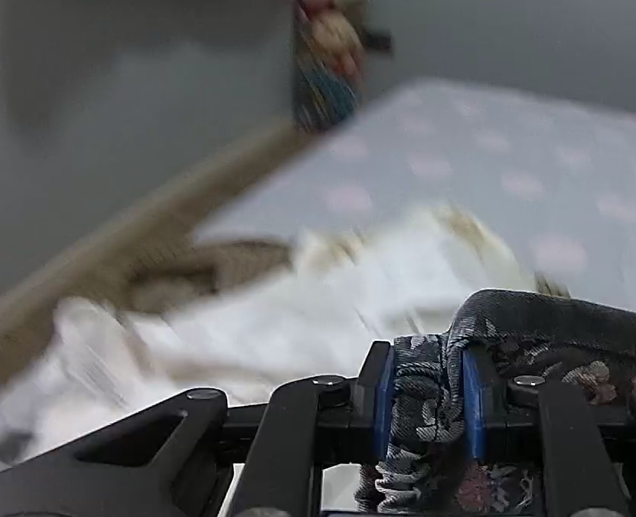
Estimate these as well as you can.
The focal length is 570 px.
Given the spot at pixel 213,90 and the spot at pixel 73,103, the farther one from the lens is the spot at pixel 213,90.
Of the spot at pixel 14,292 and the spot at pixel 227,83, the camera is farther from the spot at pixel 227,83.
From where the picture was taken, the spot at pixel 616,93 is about 161 cm away.
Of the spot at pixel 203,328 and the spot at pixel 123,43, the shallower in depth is the spot at pixel 203,328.
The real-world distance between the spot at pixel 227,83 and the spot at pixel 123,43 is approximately 44 cm.
